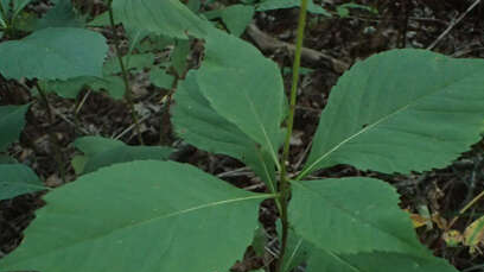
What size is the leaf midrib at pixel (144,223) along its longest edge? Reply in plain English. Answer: 129 mm, roughly.
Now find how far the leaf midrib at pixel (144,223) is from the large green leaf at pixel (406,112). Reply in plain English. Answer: About 158 mm apart.
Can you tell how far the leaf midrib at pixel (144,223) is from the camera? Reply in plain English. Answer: Its depth is about 301 mm.
